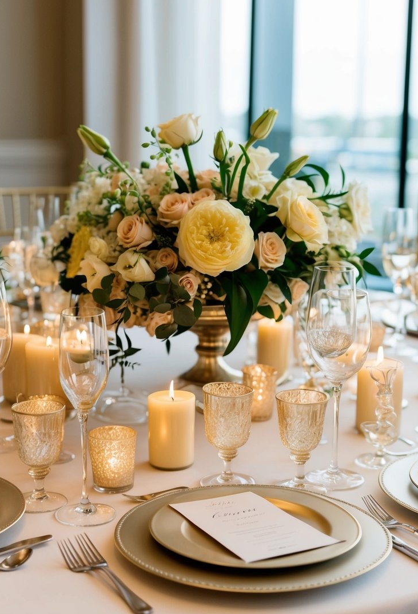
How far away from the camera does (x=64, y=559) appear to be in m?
0.86

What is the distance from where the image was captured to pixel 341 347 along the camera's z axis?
3.52ft

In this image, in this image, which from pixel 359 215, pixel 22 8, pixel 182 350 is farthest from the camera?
pixel 22 8

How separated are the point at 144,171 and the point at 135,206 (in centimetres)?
12

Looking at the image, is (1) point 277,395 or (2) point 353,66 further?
(2) point 353,66

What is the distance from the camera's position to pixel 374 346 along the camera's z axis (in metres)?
1.59

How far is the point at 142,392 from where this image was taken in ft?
4.85

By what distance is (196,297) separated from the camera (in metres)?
1.31

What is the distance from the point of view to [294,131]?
15.1 ft

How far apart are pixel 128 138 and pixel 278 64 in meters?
1.12

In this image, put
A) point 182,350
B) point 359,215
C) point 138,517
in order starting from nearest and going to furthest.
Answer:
point 138,517 → point 359,215 → point 182,350

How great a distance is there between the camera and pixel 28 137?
14.2ft

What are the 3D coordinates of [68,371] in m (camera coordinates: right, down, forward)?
(-0.18, 0.08, 0.97)

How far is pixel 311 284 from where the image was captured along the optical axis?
3.64 ft

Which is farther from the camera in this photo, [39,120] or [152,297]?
[39,120]

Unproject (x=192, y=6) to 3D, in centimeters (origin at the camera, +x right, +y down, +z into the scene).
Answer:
(-8, -149, 382)

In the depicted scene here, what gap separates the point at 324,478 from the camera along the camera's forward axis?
42.9 inches

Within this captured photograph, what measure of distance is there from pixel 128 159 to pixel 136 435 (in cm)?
305

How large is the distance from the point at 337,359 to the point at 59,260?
0.71 metres

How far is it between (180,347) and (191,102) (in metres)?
2.44

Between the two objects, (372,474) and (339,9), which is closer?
(372,474)

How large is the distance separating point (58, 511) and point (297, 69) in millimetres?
3958

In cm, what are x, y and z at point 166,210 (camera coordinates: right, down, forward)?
(-7, -16, 130)
